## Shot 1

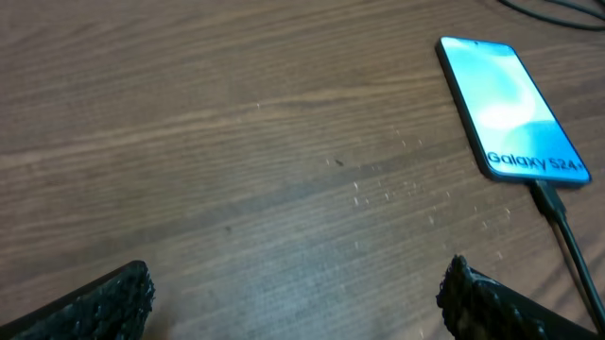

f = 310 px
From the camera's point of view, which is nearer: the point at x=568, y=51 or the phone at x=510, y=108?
the phone at x=510, y=108

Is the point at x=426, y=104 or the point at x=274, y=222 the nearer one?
the point at x=274, y=222

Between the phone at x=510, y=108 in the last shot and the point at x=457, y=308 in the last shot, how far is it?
approximately 20.7 centimeters

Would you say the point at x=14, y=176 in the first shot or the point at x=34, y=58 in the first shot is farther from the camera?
the point at x=34, y=58 in the first shot

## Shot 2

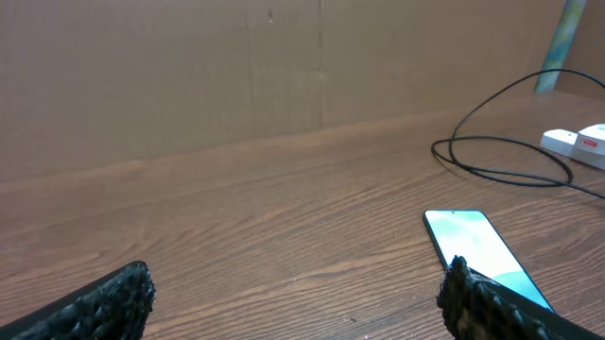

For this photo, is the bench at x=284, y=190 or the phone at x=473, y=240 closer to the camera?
the phone

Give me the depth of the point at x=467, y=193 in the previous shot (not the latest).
approximately 19.6 centimeters

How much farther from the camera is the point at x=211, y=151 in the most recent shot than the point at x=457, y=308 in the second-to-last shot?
49.4 centimeters

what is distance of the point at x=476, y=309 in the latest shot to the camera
approximately 8.2 centimeters

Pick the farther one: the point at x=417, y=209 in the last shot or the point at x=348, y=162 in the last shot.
the point at x=348, y=162 in the last shot

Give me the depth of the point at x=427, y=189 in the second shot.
approximately 45.3 centimeters

